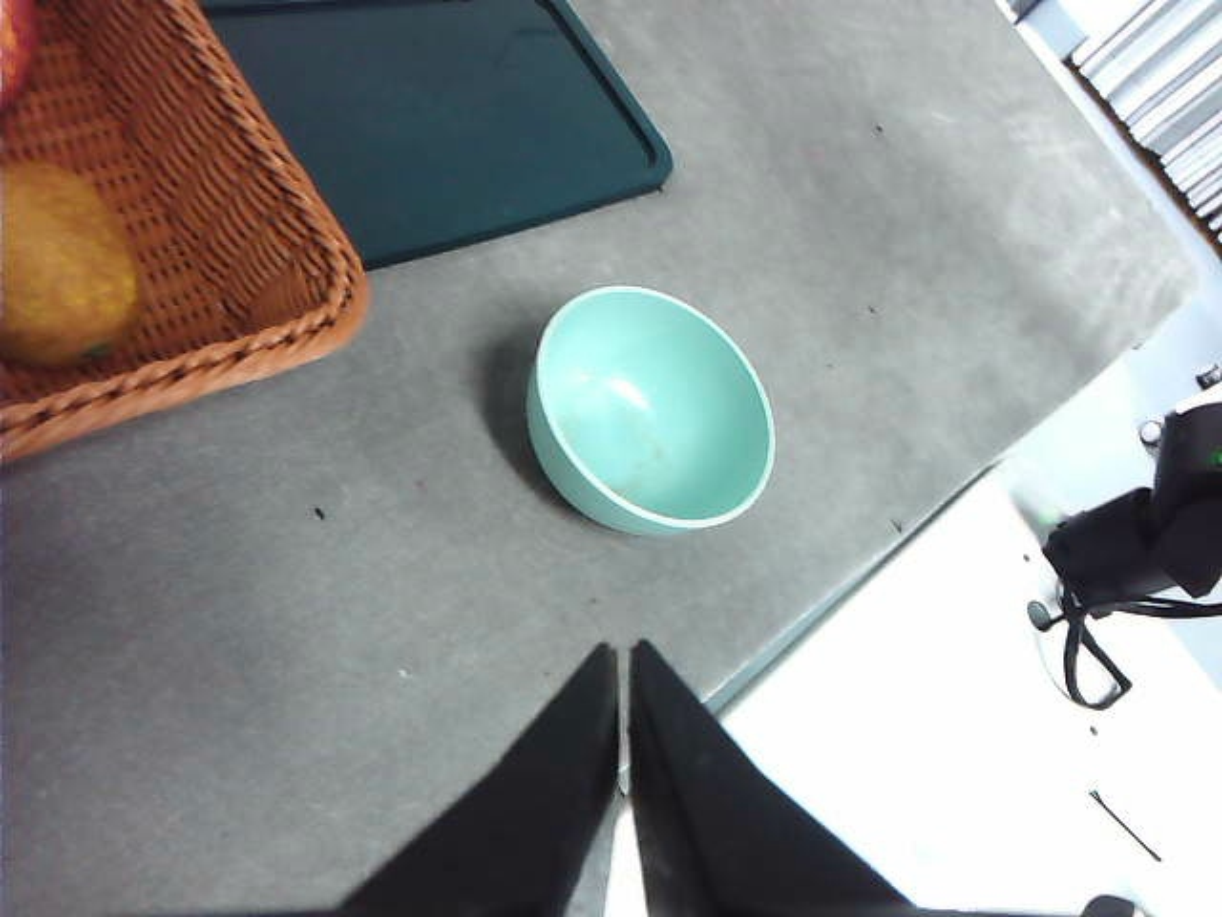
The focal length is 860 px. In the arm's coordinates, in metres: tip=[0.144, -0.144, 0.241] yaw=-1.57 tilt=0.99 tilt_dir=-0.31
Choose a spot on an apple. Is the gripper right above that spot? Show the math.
Apple: at (20, 56)
Spot straight below the gripper: (350, 872)
Error right in the image ≈ -0.170 m
Error up in the image ≈ 0.247 m
Image right, in the arm's axes = (cos(yaw), sin(yaw)) = (cos(-1.57), sin(-1.57)) = (0.001, -1.000)
Image up, in the arm's axes = (-sin(yaw), cos(yaw)) = (1.000, 0.001)
Move = error right × image right + error up × image up = -0.170 × (0.001, -1.000) + 0.247 × (1.000, 0.001) = (0.247, 0.170) m
New position = tip + move = (0.144, -0.144) + (0.247, 0.170) = (0.391, 0.026) m
Length of the move = √(0.247² + 0.170²) = 0.300 m
Lined up (within 0.02 m)? 0.300 ≥ 0.02, so no
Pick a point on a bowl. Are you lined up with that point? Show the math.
Bowl: at (646, 405)
Spot straight below the gripper: (350, 872)
Error right in the image ≈ 0.105 m
Error up in the image ≈ 0.213 m
Image right, in the arm's axes = (cos(yaw), sin(yaw)) = (cos(-1.57), sin(-1.57)) = (0.001, -1.000)
Image up, in the arm's axes = (-sin(yaw), cos(yaw)) = (1.000, 0.001)
Move = error right × image right + error up × image up = 0.105 × (0.001, -1.000) + 0.213 × (1.000, 0.001) = (0.213, -0.105) m
New position = tip + move = (0.144, -0.144) + (0.213, -0.105) = (0.357, -0.249) m
Length of the move = √(0.213² + (-0.105)²) = 0.237 m
Lined up (within 0.02 m)? 0.237 ≥ 0.02, so no
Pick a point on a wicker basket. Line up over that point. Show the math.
Wicker basket: at (138, 104)
Spot straight below the gripper: (350, 872)
Error right in the image ≈ -0.138 m
Error up in the image ≈ 0.275 m
Image right, in the arm's axes = (cos(yaw), sin(yaw)) = (cos(-1.57), sin(-1.57)) = (0.001, -1.000)
Image up, in the arm's axes = (-sin(yaw), cos(yaw)) = (1.000, 0.001)
Move = error right × image right + error up × image up = -0.138 × (0.001, -1.000) + 0.275 × (1.000, 0.001) = (0.275, 0.138) m
New position = tip + move = (0.144, -0.144) + (0.275, 0.138) = (0.419, -0.006) m
Length of the move = √(0.275² + 0.138²) = 0.308 m
Lined up already (within 0.02 m)? 0.308 ≥ 0.02, so no
